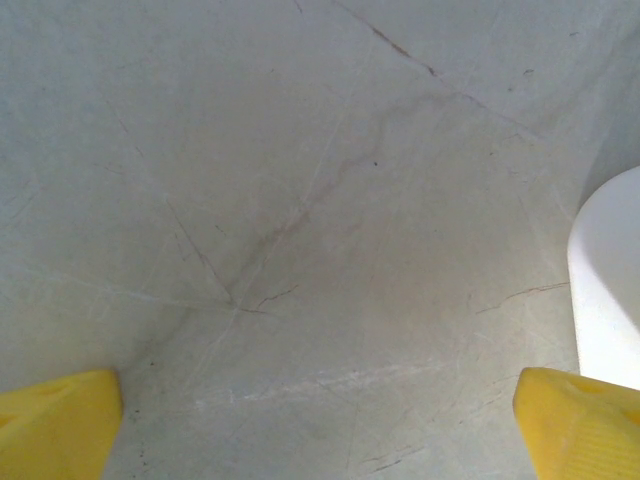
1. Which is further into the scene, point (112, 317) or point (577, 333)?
Farther: point (577, 333)
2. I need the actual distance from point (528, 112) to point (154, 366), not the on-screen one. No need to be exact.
Around 11 cm, point to point.
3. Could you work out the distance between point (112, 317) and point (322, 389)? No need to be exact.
I'd say 6 cm.
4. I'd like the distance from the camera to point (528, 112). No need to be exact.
It's roughly 9 cm from the lens.
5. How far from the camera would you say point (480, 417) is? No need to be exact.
Point (480, 417) sits about 12 cm away.
